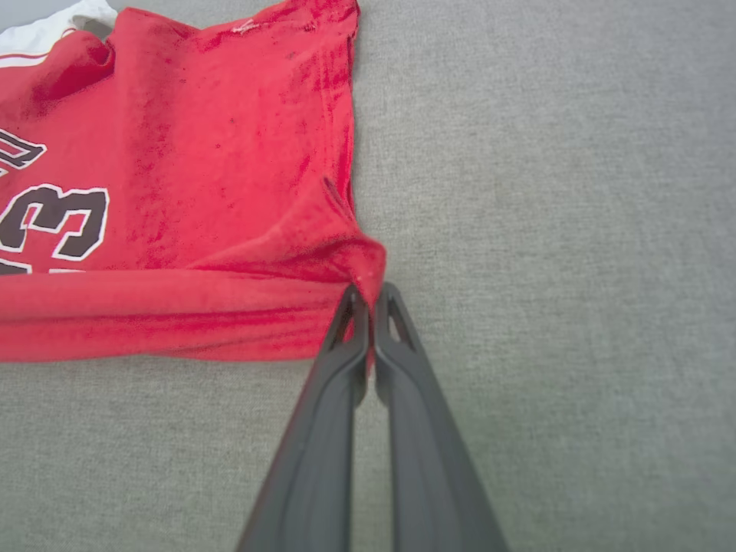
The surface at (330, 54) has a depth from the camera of 0.219 m.
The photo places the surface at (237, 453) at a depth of 0.154 m.
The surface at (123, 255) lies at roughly 0.189 m from the camera.
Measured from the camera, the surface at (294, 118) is 0.207 m away.
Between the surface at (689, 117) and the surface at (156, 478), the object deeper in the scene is the surface at (689, 117).
